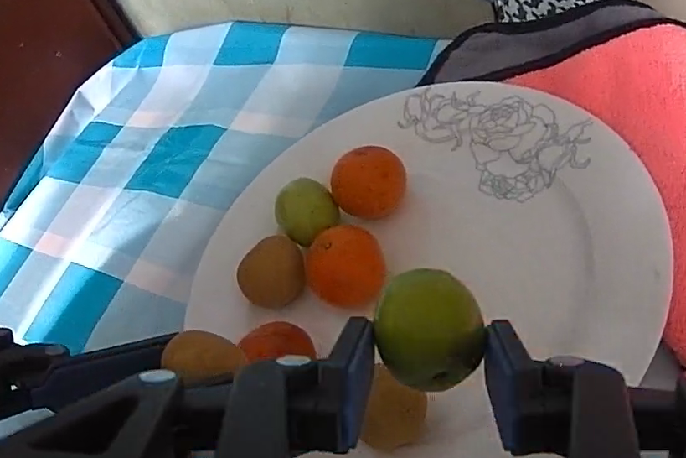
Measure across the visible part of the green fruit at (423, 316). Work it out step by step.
Physical size ≈ 2.9 cm
Endpoints: (408, 271), (449, 389)
Size in the image = √((449 - 408)² + (389 - 271)²) = 125 px
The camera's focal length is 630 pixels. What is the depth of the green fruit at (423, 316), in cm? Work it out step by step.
Distance = focal length · physical size / size in the image = 630 · 2.9 / 125 = 14.6 cm
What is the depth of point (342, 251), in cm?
24.1
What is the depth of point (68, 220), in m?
0.363
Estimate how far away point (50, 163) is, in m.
0.423
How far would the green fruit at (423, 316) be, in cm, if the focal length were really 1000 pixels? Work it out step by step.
Distance = focal length · physical size / size in the image = 1000 · 2.9 / 125 = 23.2 cm
